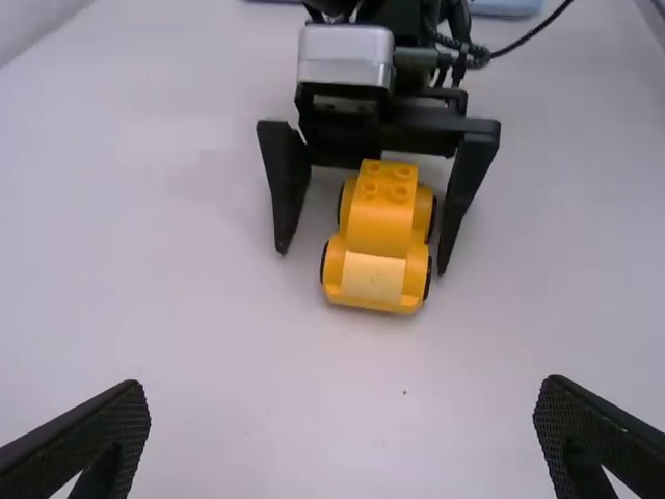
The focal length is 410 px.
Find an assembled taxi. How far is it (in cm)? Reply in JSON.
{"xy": [380, 234], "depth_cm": 20.6}
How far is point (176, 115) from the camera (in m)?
0.351
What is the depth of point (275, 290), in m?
0.242
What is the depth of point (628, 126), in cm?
33.5
